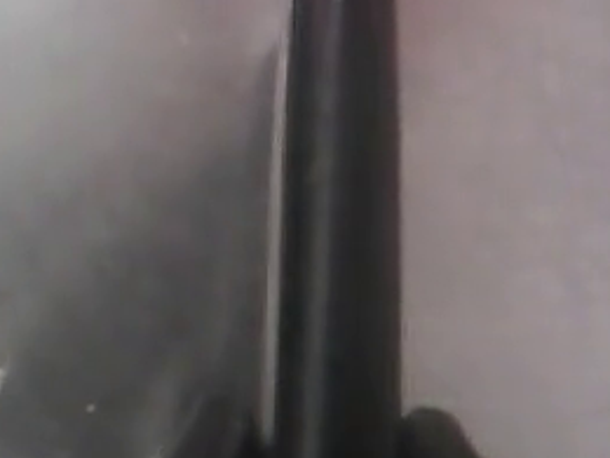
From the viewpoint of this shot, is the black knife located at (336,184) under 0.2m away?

Yes.

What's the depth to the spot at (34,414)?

Approx. 0.13m.

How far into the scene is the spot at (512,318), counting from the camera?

Approx. 0.14m.

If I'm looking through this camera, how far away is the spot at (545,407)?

Approx. 0.14m.

